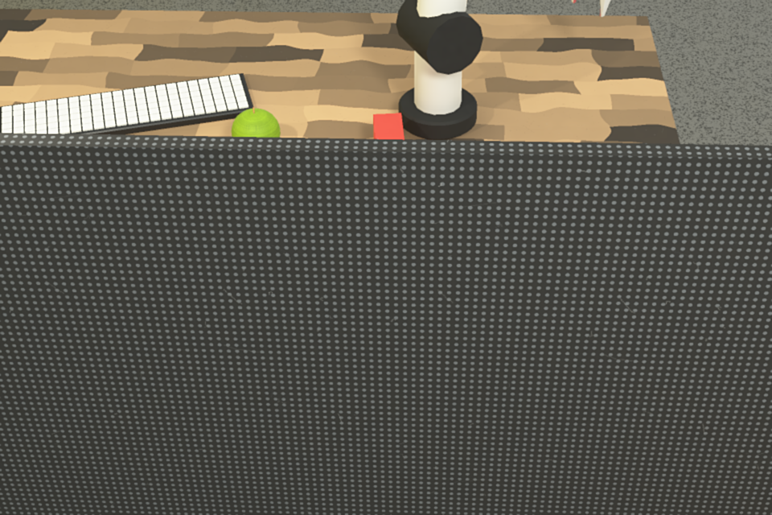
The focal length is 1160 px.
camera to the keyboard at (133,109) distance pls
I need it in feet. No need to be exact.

7ft, roughly.

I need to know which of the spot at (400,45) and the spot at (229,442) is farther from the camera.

The spot at (400,45) lies farther out.

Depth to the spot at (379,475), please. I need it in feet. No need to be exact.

Close to 4ft.

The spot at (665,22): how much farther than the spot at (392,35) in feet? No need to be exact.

About 6ft.

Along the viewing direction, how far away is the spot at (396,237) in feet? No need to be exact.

I'd estimate 4ft.

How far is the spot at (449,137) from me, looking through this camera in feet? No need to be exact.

6ft from the camera.

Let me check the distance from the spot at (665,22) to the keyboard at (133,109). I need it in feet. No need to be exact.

The distance is about 8ft.

